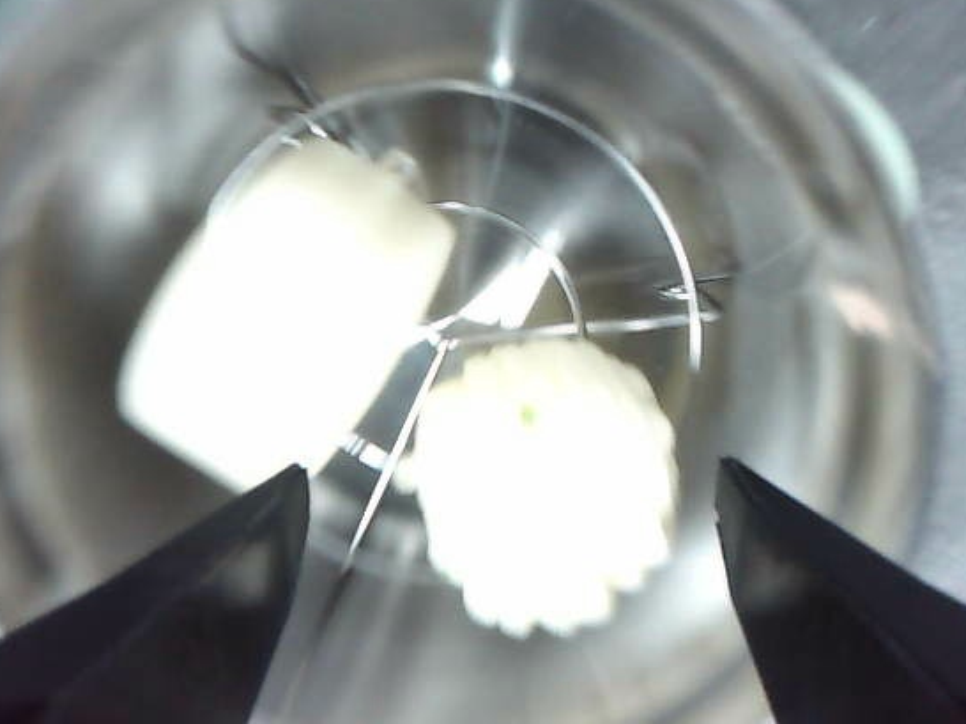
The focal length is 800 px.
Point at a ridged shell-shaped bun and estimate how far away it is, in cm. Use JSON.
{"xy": [545, 480], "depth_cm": 14.2}
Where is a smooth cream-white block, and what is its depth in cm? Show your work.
Location: (285, 308)
Opposite edges: (190, 246), (384, 382)
Span in the image = √((384 − 190)² + (382 − 246)²) = 237 px
True span ≈ 3.9 cm
Distance = focal length × true span ÷ span in the image = 800 × 3.9 ÷ 237 = 13.2 cm
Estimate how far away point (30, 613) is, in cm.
13.3
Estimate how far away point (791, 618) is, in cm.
9.5
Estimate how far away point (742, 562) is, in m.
0.109
